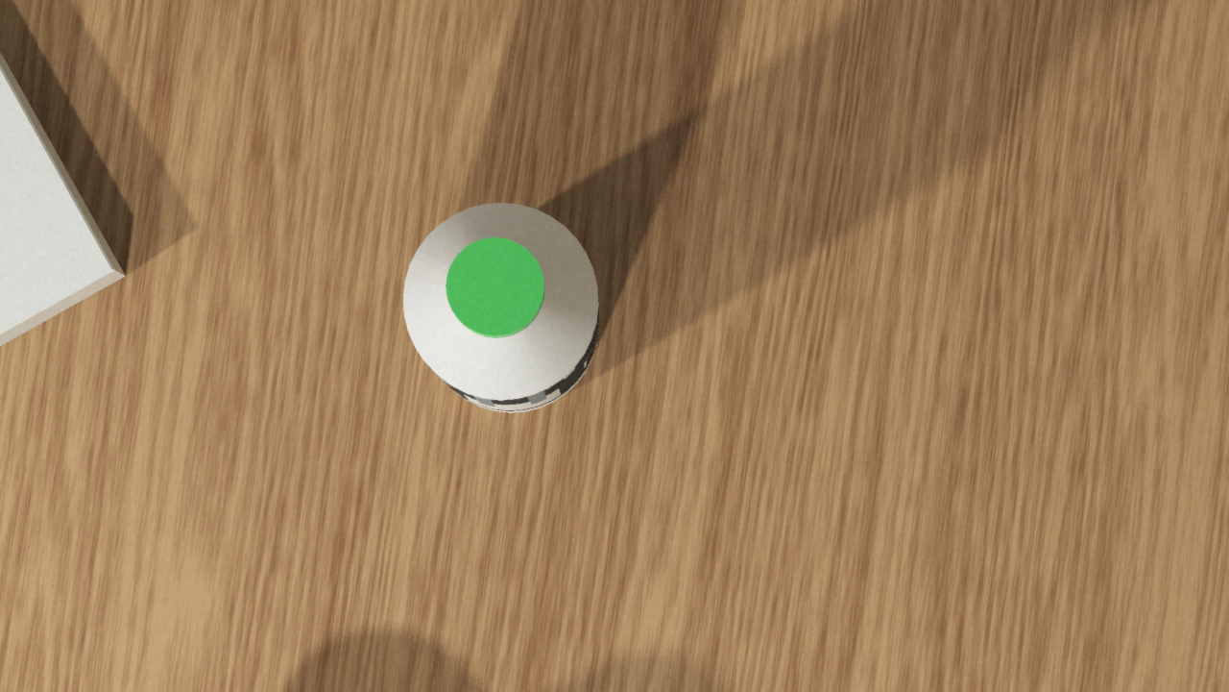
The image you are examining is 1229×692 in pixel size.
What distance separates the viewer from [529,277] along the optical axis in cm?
98.3

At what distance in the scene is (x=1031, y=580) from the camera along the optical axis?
3.808 feet

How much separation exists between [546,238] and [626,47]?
167 millimetres

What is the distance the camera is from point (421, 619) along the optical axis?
1.159 metres

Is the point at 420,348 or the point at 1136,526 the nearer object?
the point at 420,348

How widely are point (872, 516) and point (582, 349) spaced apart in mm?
173

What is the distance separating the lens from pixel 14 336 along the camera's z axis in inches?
45.71

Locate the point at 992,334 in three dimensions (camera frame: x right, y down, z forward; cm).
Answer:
(13.6, -0.4, 116.6)

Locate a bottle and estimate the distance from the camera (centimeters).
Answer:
(503, 307), 98.2 centimeters

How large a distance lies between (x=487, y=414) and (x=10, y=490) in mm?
174

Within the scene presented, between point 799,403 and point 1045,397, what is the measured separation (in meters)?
0.089

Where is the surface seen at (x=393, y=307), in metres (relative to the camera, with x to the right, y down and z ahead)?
(-0.080, -0.014, 1.166)

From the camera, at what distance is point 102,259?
113.9cm

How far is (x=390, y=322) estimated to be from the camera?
116.5cm

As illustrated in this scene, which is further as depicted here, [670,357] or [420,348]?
[670,357]

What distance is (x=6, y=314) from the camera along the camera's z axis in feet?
3.732

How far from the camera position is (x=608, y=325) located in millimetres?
1165
